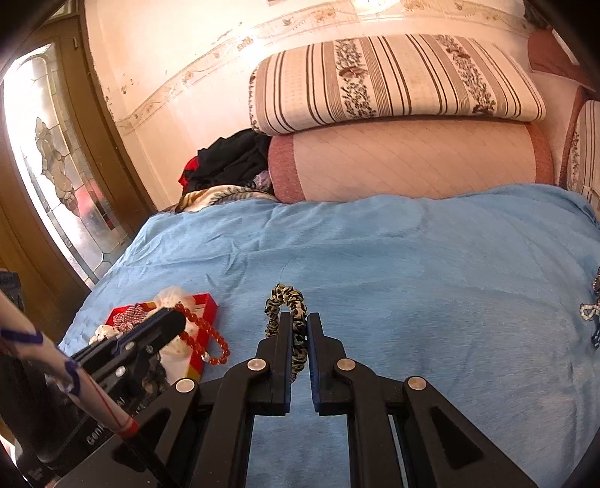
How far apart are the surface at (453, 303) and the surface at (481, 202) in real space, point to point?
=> About 28.5 centimetres.
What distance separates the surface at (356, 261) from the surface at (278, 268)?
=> I'd say 12.6 centimetres.
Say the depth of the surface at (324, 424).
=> About 17.7 centimetres.
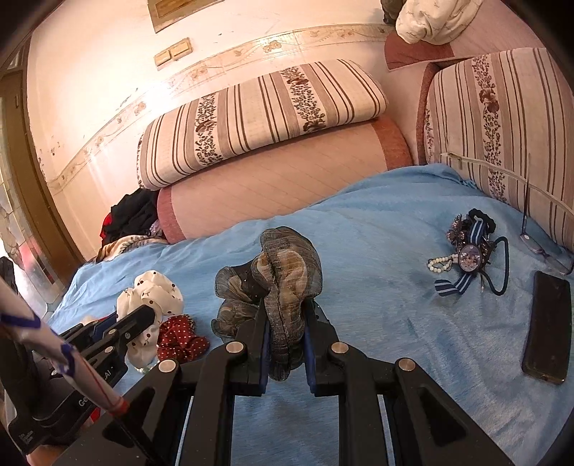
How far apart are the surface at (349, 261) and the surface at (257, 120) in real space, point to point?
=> About 41.0 centimetres.
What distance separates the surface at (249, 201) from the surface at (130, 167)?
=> I'd say 69.2 centimetres.
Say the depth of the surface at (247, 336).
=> About 8.6 centimetres.
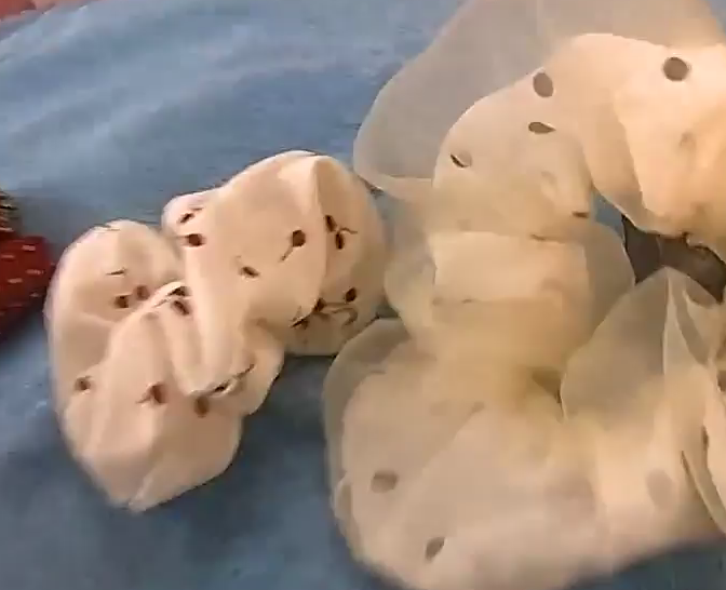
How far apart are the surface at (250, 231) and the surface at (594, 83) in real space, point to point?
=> About 6.5 centimetres.
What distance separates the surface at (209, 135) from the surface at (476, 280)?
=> I'd say 14.6 centimetres.
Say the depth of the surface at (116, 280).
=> About 14.0 centimetres.
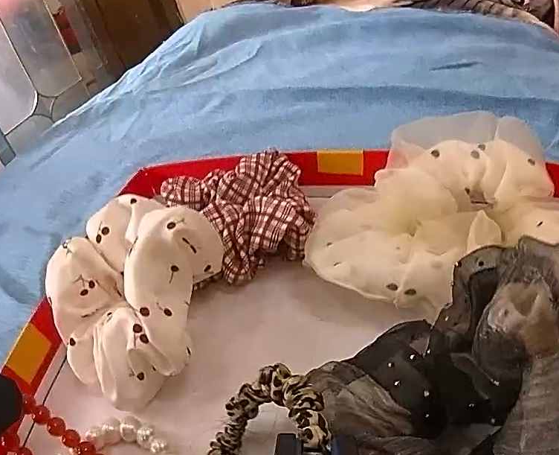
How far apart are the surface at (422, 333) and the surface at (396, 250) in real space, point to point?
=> About 4.6 centimetres.
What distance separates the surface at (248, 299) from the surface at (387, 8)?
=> I'd say 46.4 centimetres.
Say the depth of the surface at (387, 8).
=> About 51.7 centimetres.
